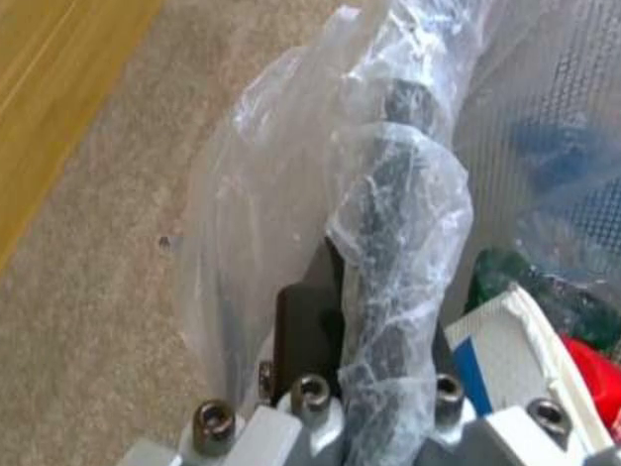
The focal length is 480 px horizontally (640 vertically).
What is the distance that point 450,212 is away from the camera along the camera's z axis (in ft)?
0.344

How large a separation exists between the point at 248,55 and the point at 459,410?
19.44 inches

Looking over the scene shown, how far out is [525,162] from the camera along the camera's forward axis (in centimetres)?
20.1

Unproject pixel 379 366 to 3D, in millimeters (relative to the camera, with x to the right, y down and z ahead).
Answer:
(14, 21, 98)

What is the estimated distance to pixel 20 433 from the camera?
0.380m

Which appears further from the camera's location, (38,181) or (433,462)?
(38,181)

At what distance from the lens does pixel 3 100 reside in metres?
0.418

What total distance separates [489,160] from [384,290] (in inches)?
4.86

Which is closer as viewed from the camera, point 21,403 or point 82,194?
point 21,403

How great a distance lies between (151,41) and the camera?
55.8cm

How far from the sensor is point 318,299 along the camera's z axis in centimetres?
11.7

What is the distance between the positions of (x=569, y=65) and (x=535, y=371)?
87mm

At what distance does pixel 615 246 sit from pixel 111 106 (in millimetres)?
476

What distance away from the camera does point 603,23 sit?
172 millimetres

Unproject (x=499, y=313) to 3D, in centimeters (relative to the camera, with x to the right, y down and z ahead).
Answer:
(6.4, 2.1, 16.4)

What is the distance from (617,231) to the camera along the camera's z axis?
0.200 meters

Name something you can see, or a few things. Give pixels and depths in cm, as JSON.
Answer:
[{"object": "trash bin", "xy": [579, 98], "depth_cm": 18.6}]

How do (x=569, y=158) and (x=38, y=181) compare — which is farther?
(x=38, y=181)
